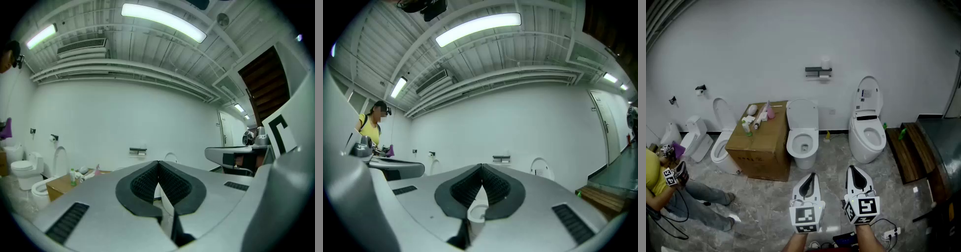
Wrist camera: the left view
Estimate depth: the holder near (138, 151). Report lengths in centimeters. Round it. 126 centimeters
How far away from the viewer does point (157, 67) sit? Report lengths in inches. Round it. 51 inches
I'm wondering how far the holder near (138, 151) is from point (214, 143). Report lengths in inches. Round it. 94 inches
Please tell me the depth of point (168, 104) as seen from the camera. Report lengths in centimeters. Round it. 180 centimeters
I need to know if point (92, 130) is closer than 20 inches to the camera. no
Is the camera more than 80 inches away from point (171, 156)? no
